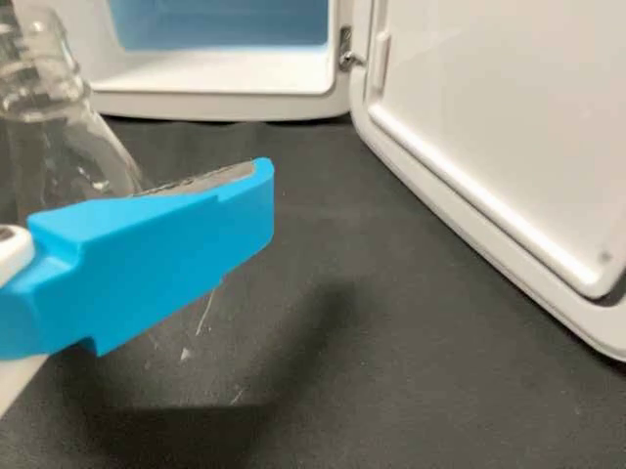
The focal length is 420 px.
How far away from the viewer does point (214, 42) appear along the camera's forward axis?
0.471 m

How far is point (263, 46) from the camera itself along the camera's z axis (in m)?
0.470

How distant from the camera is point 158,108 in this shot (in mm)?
394

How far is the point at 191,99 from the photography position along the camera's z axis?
0.386 m

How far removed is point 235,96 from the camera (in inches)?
14.98

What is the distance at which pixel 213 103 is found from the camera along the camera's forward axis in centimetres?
38.6
